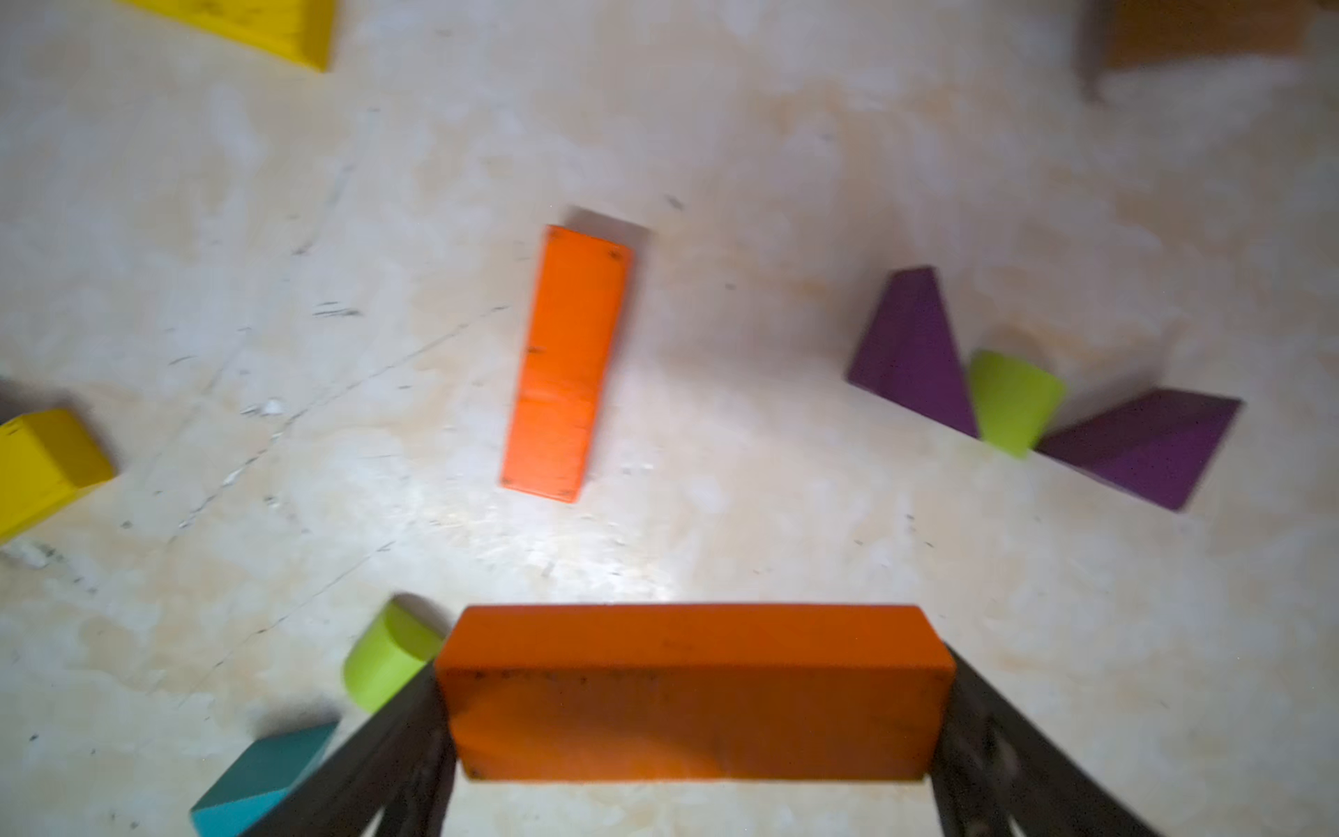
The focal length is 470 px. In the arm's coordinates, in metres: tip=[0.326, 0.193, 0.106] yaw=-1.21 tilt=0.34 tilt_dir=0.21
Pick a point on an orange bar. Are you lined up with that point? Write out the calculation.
Orange bar: at (688, 716)
Spot straight below the gripper: (673, 682)
Offset right in the picture ~ 0.002 m
Offset up in the picture ~ 0.002 m
Picture right, in the arm's axes = (cos(yaw), sin(yaw)) = (cos(-1.21), sin(-1.21)) = (0.353, -0.936)
Picture up, in the arm's axes = (-sin(yaw), cos(yaw)) = (0.936, 0.353)
Move = offset right * picture right + offset up * picture up = 0.002 * (0.353, -0.936) + 0.002 * (0.936, 0.353) = (0.003, -0.001) m
New position = tip + move = (0.326, 0.193) + (0.003, -0.001) = (0.329, 0.192) m
Length of the move = sqrt(0.003**2 + (-0.001)**2) = 0.003 m
Lined up (within 0.02 m)? 0.003 < 0.02, so yes
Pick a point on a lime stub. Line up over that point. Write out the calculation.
Lime stub: at (1016, 402)
Spot straight below the gripper: (673, 682)
Offset right in the picture ~ 0.130 m
Offset up in the picture ~ 0.045 m
Picture right, in the arm's axes = (cos(yaw), sin(yaw)) = (cos(-1.21), sin(-1.21)) = (0.353, -0.936)
Picture up, in the arm's axes = (-sin(yaw), cos(yaw)) = (0.936, 0.353)
Move = offset right * picture right + offset up * picture up = 0.130 * (0.353, -0.936) + 0.045 * (0.936, 0.353) = (0.088, -0.106) m
New position = tip + move = (0.326, 0.193) + (0.088, -0.106) = (0.414, 0.087) m
Length of the move = sqrt(0.088**2 + (-0.106)**2) = 0.138 m
Lined up already (within 0.02 m)? 0.138 >= 0.02, so no
